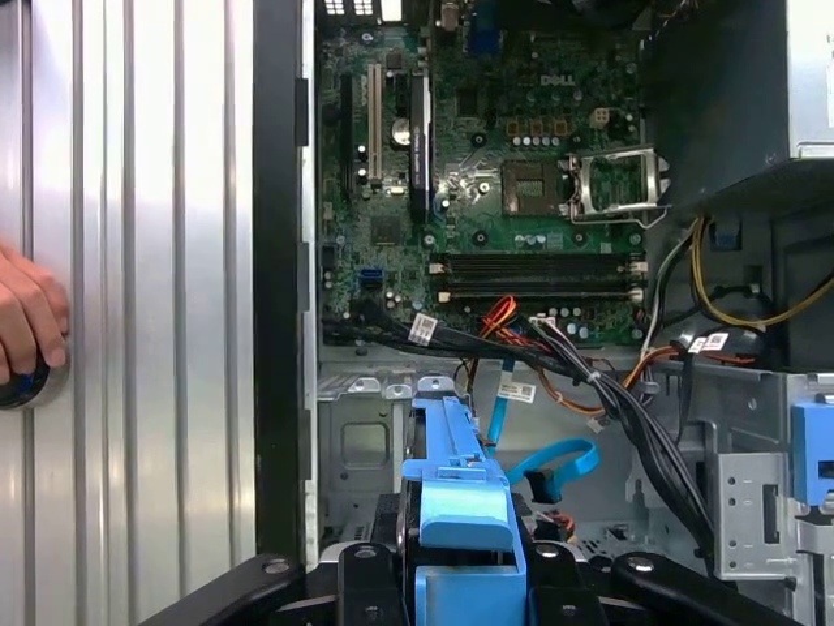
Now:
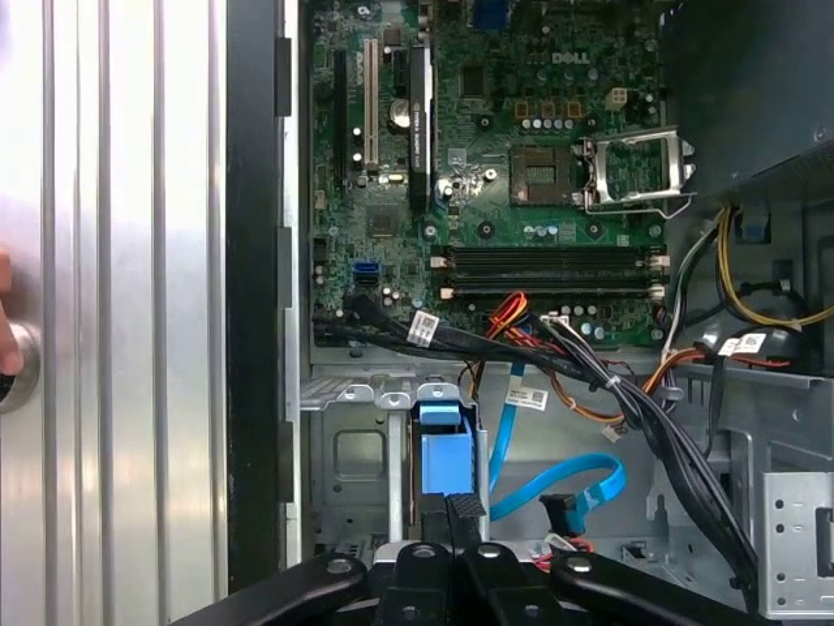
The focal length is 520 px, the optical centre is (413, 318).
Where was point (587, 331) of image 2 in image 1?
[572, 331]
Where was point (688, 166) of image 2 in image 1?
[664, 180]
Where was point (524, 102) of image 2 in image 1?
[515, 121]
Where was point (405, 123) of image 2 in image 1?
[406, 141]
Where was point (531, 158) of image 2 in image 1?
[521, 172]
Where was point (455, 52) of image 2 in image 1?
[452, 75]
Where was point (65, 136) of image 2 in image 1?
[93, 152]
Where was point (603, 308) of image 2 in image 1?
[588, 310]
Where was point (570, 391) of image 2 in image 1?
[556, 386]
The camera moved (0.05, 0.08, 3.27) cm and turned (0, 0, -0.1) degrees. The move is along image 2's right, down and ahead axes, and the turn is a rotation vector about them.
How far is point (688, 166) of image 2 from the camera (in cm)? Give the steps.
Same point in image 1: (664, 180)
Lens distortion: small
With the camera's turn undone = (664, 180) rotated by (0, 0, 0.1) degrees = (664, 180)
Shift in x = 664 - 688 = -24 px
Pixels from centre = 664 - 413 = 251 px
Depth = (focal length × move right - pixels from centre × move ahead) / shift = (520 × 0.05 - 251 × 3.27) / (-24) = (26 - 820.77) / (-24) = -794.77 / (-24) = 33.1 cm
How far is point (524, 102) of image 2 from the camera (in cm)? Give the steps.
Same point in image 1: (515, 121)
Lens distortion: small
With the camera's turn undone = (515, 121) rotated by (0, 0, 0.1) degrees = (515, 121)
Shift in y = 121 - 102 = 19 px
Pixels from centre = 121 - 318 = -197 px
Depth = (focal length × move down - pixels from centre × move ahead) / shift = (520 × 0.08 - (-197) × 3.27) / 19 = (41.6 - (-644.19)) / 19 = 685.79 / 19 = 36.1 cm
